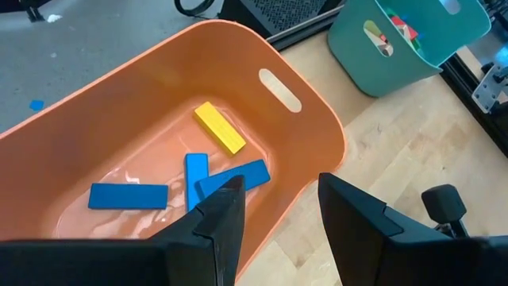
Should a planner that only sees the right half of the picture be able to grasp the blue block @ (112, 195)?
no

In a photo editor, should I drag the yellow bar right or left to bring it horizontally closer to the blue block @ (112, 195)?
left

A stop to keep the yellow bar from being shoved away by the gripper should go on which side of the yellow bar, right or left, in the camera's view?
left

Pushing it away from the image centre, which direction does the orange bin @ (117, 134) go: right or left?
left

